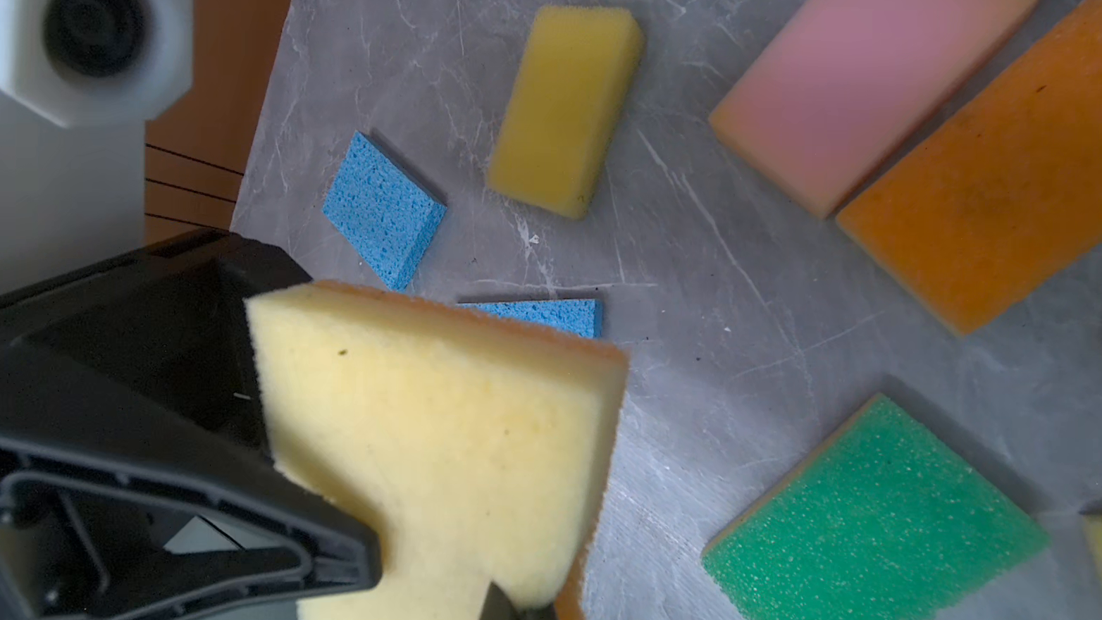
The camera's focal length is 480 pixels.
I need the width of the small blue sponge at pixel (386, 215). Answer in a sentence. To fit around the small blue sponge at pixel (386, 215), the fingers should spread 7.6 cm.
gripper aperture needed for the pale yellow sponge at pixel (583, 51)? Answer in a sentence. Measured across, the pale yellow sponge at pixel (583, 51) comes to 7.1 cm.
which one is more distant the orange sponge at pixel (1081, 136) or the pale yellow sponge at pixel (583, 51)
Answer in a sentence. Looking at the orange sponge at pixel (1081, 136) and the pale yellow sponge at pixel (583, 51), the one further back is the pale yellow sponge.
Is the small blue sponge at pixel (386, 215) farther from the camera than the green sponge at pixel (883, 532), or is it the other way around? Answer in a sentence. As for the small blue sponge at pixel (386, 215) and the green sponge at pixel (883, 532), the farther away is the small blue sponge.
